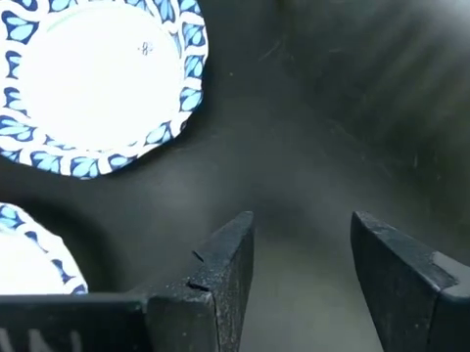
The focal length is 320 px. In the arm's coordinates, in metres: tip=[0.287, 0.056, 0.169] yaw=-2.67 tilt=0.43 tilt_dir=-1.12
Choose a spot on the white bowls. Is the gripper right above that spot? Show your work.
White bowls: pixel (96, 79)
Spot straight below the gripper: (291, 208)
Gap right in the picture ≈ -0.171 m
Gap up in the picture ≈ 0.112 m
Picture right, in the arm's axes = (cos(yaw), sin(yaw)) = (cos(-2.67), sin(-2.67)) = (-0.891, -0.454)
Picture up, in the arm's axes = (-sin(yaw), cos(yaw)) = (0.454, -0.891)
Move = gap right × picture right + gap up × picture up = -0.171 × (-0.891, -0.454) + 0.112 × (0.454, -0.891) = (0.203, -0.022) m
Goal = tip + move = (0.287, 0.056) + (0.203, -0.022) = (0.490, 0.034) m
Length of the move = √(0.203² + (-0.022)²) = 0.204 m
Lined up (within 0.02 m)? 0.204 ≥ 0.02, so no
